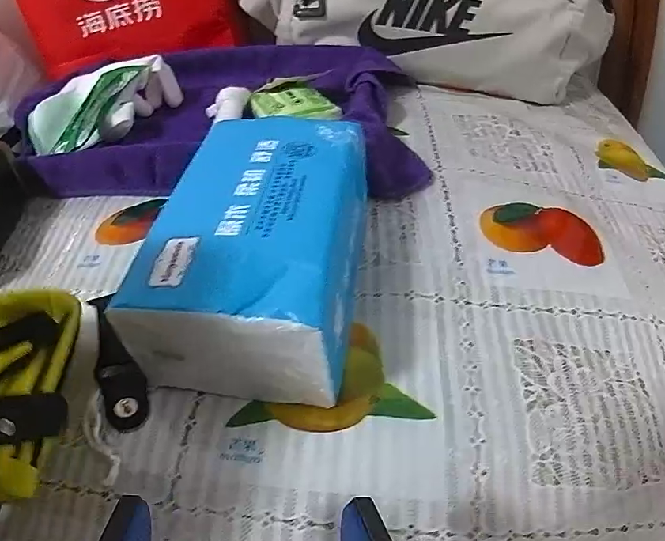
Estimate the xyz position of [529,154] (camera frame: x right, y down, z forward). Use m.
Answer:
(0.157, -0.098, 0.361)

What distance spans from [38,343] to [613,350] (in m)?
0.282

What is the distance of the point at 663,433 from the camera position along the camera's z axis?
0.189 meters

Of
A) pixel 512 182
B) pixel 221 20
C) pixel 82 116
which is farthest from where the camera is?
pixel 221 20

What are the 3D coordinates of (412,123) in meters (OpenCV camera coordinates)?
(0.068, -0.122, 0.388)

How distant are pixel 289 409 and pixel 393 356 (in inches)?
2.16

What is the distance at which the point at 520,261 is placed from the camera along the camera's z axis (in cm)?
26.9

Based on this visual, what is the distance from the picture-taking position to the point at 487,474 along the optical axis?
179 millimetres

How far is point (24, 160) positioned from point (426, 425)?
34.5 centimetres

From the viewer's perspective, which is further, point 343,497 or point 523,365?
point 523,365

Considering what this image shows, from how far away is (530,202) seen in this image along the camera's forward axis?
0.312m

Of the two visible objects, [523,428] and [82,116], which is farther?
[82,116]

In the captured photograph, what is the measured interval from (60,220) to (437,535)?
0.321m

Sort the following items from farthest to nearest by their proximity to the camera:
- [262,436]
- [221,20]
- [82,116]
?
1. [221,20]
2. [82,116]
3. [262,436]

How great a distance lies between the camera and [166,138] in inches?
15.05

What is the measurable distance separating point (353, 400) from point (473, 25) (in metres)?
0.370

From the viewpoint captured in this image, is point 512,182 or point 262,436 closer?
point 262,436

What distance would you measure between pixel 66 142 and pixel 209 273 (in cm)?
26.4

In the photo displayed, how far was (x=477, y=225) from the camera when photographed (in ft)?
0.955

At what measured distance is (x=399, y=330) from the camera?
234 mm

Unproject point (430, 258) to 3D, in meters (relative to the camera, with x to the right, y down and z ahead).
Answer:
(0.055, -0.008, 0.270)

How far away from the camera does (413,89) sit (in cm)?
44.4

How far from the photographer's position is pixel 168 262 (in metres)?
0.189
